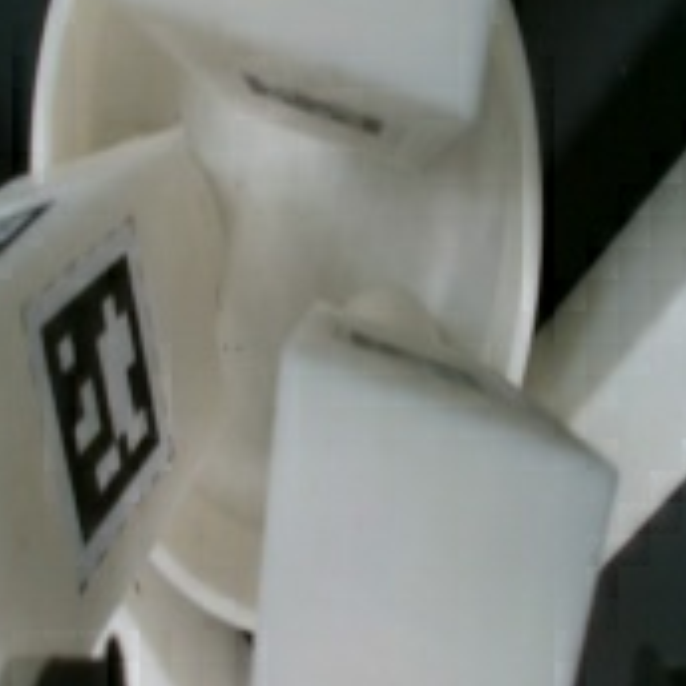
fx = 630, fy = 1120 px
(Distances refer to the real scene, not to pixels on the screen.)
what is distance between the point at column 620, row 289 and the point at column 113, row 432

10.2 cm

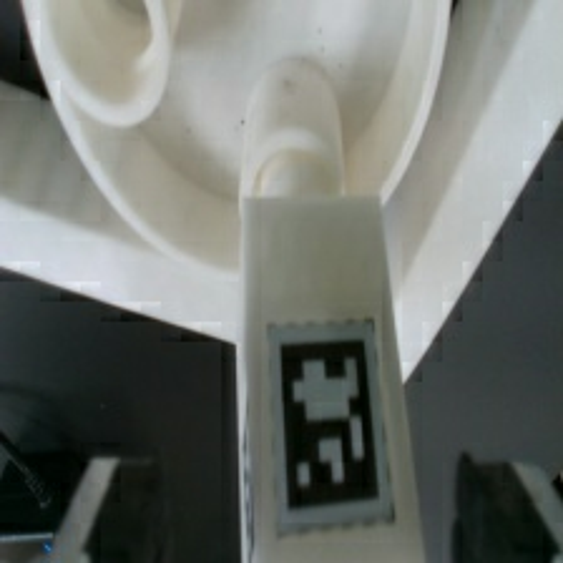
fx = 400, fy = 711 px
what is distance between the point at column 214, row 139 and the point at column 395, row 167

6.0 cm

